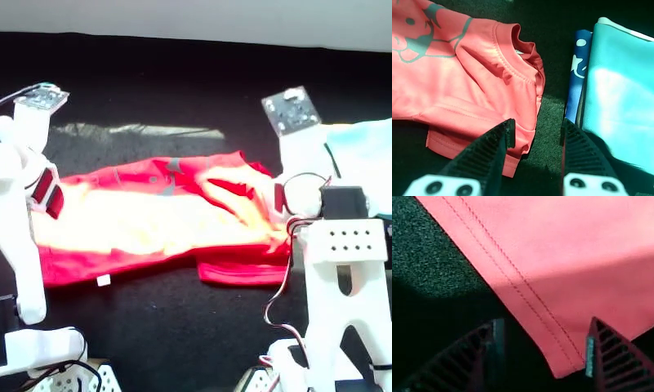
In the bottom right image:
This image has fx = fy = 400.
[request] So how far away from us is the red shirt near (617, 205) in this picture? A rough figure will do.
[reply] ~7 inches
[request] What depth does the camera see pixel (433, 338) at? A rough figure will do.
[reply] ~9 inches
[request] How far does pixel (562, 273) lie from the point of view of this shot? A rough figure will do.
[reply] ~8 inches
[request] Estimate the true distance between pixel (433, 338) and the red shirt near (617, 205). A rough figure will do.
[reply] ~5 inches
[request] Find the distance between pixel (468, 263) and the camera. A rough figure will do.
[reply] ~8 inches
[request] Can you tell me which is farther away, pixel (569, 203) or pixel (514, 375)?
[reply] pixel (514, 375)
